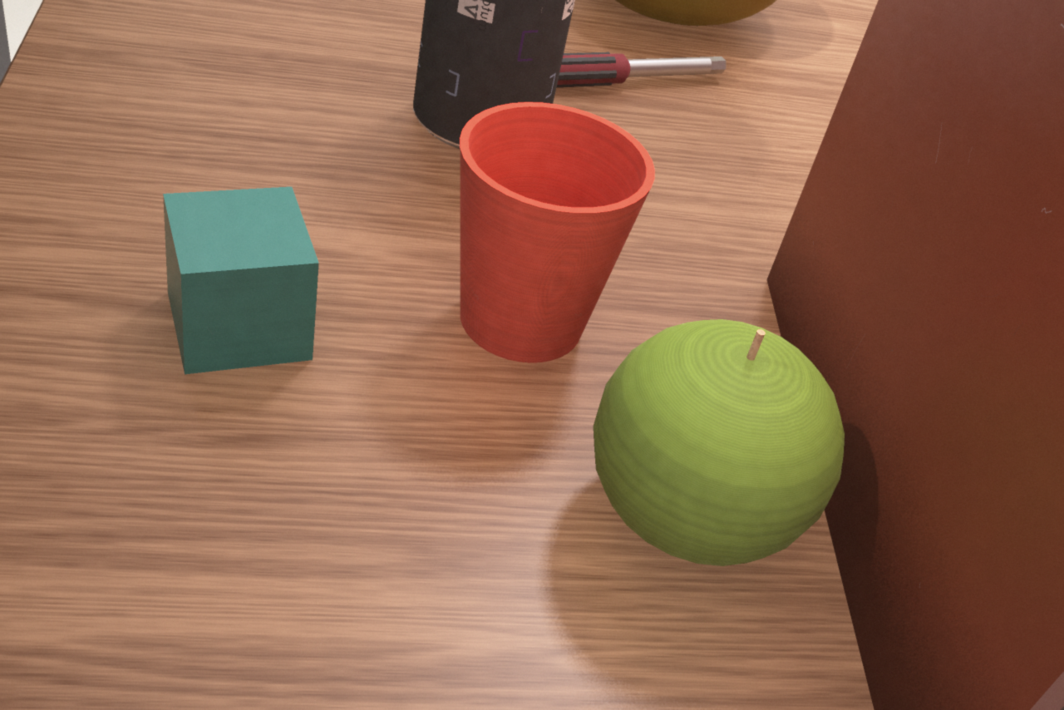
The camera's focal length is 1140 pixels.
What depth does the camera see the cup @ column 534, row 244 at (inches)? 15.1 in
Depth ordering question: pixel column 514, row 229 in front of the screwdriver @ column 623, row 68 relative to the camera? Write 1 for yes and 0 for no. 1
How much further from the camera does pixel column 59, row 184 appear to be than pixel column 356, row 484 (inches)? 3.5 in
Find how much deeper pixel column 549, row 91 is than pixel column 183, row 198 in this image. Report lengths in inches. 5.1 in
So how much further back is pixel column 687, row 23 than pixel column 931, row 700, then (inches)? 13.7 in
Find the distance between the cube @ column 240, row 278 and the cup @ column 534, row 244. Report lengths in inches. 3.9 in
Estimate how far from the lens the cube @ column 240, row 278 is. Report lengths in inches. 14.7 in
